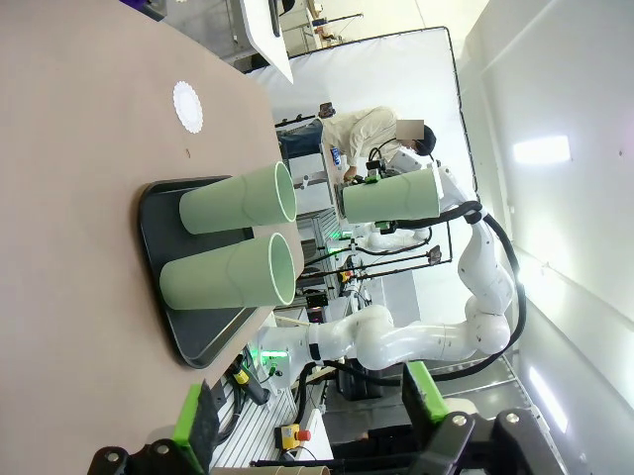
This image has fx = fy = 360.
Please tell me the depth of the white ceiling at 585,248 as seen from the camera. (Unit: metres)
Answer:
~2.277 m
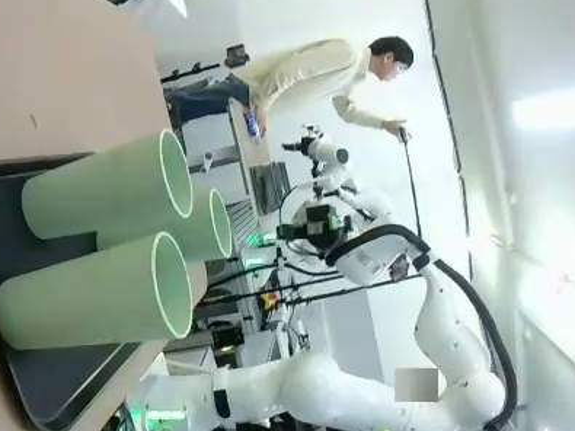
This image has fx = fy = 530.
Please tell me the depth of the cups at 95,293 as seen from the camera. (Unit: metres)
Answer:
~0.375 m
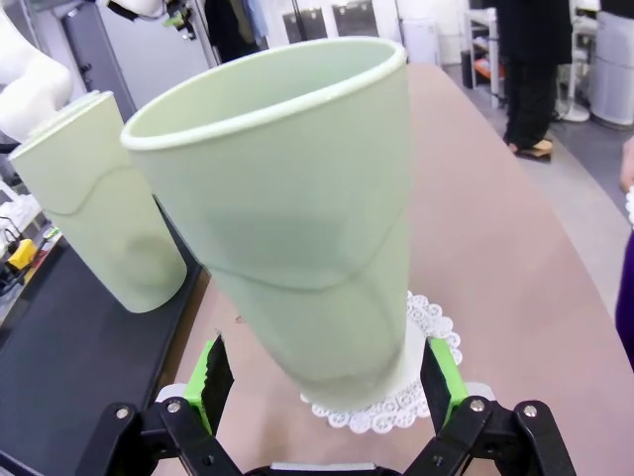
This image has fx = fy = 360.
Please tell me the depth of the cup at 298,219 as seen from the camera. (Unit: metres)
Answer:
~0.081 m
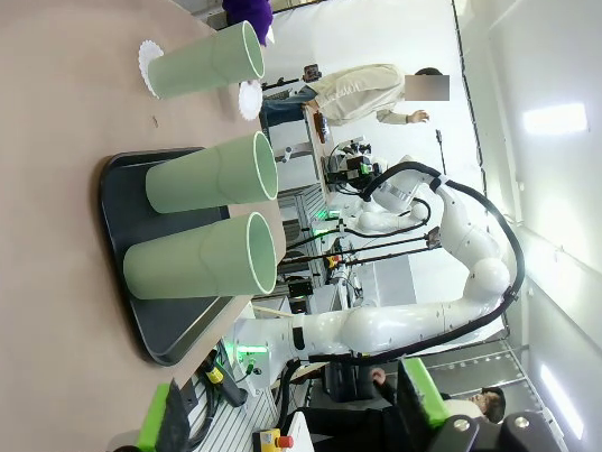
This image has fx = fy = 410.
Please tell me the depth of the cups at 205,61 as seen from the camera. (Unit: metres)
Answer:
~0.521 m
